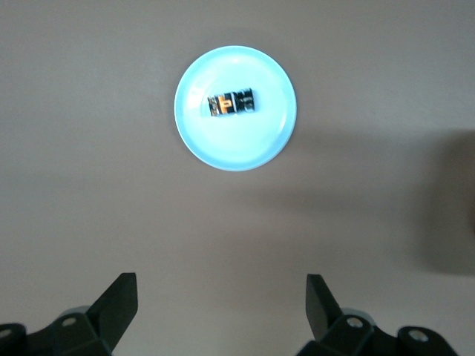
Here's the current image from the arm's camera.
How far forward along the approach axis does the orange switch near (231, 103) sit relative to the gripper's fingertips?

The remaining forward travel before the fingers are even with the orange switch near (231, 103) is 26.8 cm.

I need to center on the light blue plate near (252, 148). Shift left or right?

In this image, the light blue plate near (252, 148) sits on the gripper's right.

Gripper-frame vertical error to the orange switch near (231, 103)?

The TCP, moving up or down in the gripper's frame to center on the orange switch near (231, 103), needs to go 15.2 cm up.

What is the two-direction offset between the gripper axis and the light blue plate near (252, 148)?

In the gripper's own frame, pointing the fingers straight at the light blue plate near (252, 148) calls for a shift of 3.0 cm right and 8.8 cm up.

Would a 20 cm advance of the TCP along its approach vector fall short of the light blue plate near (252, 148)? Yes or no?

yes

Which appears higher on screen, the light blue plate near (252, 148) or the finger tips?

In the photo, the light blue plate near (252, 148) appears higher than the finger tips.

